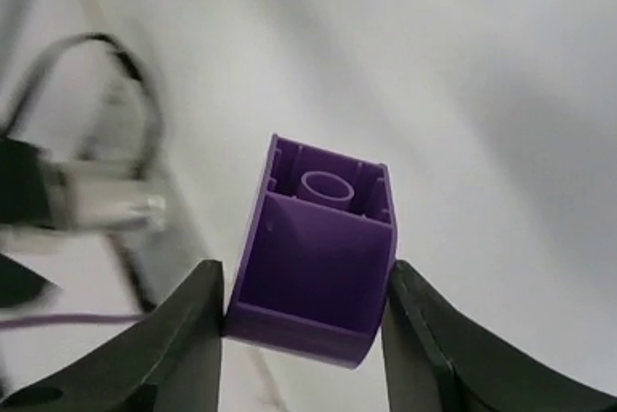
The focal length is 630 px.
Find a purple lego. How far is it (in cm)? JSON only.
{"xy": [316, 262], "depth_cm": 13.9}
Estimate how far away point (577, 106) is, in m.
0.304
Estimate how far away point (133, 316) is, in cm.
59.8
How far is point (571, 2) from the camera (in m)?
0.303
